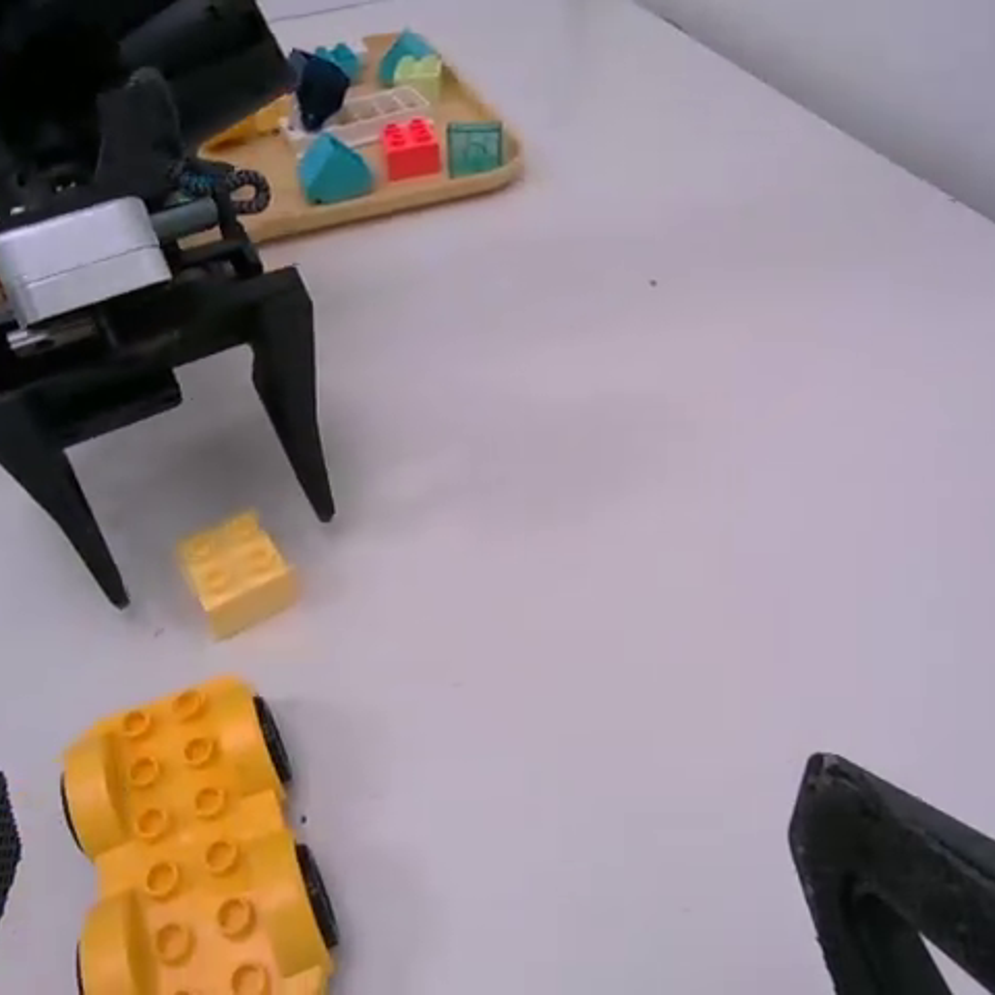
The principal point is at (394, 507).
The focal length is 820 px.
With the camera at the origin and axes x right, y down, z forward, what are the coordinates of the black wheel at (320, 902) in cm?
(-1.9, 10.1, 20.7)

